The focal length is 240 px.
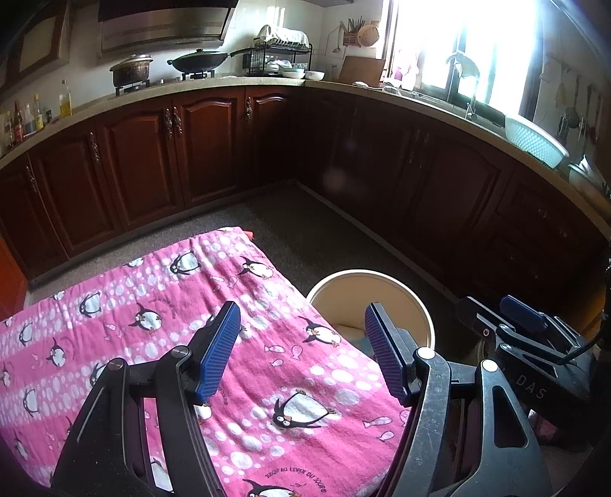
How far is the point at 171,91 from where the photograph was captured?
784 millimetres

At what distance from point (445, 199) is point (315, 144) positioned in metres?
0.861

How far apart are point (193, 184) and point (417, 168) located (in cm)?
116.6

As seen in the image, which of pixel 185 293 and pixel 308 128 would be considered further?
pixel 308 128

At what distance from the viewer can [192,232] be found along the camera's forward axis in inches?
48.69

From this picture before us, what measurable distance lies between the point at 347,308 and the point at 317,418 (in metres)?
0.375

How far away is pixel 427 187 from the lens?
0.915 metres

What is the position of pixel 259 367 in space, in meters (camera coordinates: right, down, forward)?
(-0.050, 0.135, 0.246)

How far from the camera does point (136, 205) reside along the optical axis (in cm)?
101.3

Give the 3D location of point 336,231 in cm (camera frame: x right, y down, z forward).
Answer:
(19.7, -11.2, 135.3)

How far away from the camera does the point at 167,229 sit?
4.035 feet

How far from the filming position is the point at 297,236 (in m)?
1.288

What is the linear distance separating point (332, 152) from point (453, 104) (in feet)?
2.899

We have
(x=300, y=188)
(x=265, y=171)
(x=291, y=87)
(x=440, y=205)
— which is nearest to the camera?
(x=440, y=205)

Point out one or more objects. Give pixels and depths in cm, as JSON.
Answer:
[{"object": "pink penguin cloth", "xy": [153, 306], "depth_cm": 28.7}, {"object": "wok", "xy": [199, 59], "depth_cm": 88.5}, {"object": "bin", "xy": [367, 275], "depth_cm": 49.5}]

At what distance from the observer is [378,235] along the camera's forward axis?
1.266m

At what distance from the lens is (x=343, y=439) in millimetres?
164

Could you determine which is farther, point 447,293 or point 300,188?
point 300,188
